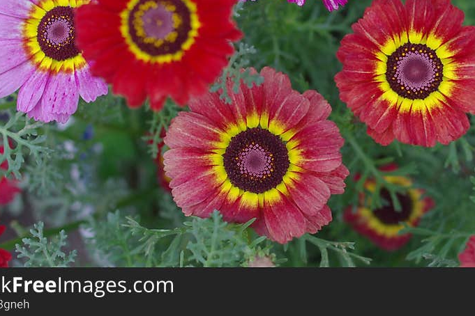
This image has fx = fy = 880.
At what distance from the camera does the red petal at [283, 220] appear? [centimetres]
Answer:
~28.1 centimeters.
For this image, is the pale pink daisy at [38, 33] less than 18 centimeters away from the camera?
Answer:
No.
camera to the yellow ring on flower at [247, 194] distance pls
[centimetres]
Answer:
~29.0 centimeters.
